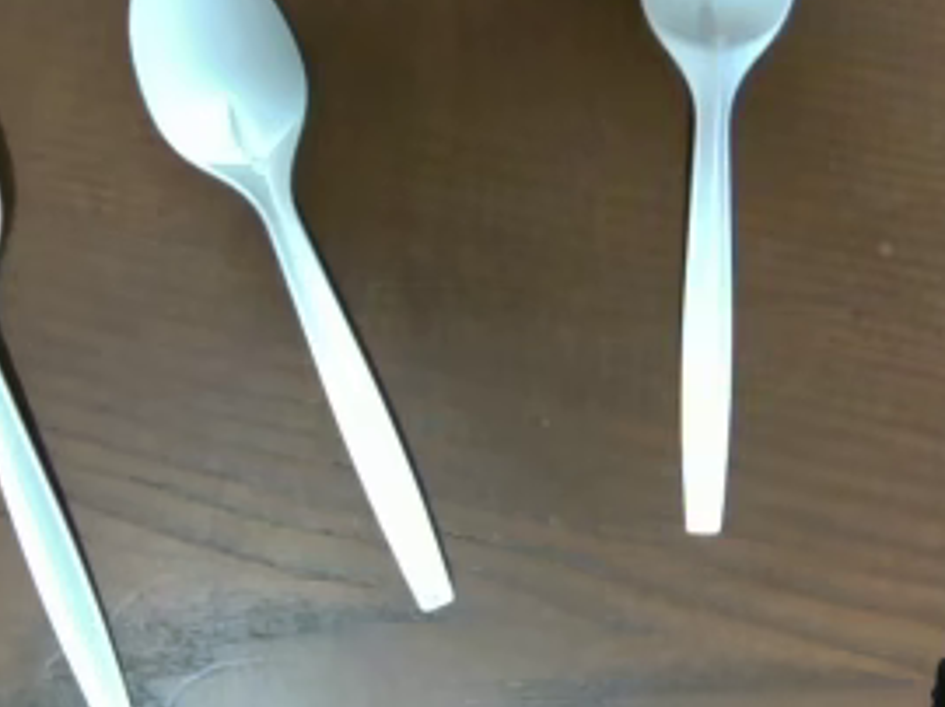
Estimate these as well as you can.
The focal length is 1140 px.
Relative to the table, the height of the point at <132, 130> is 0.0 cm.
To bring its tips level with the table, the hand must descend 17.1 cm.
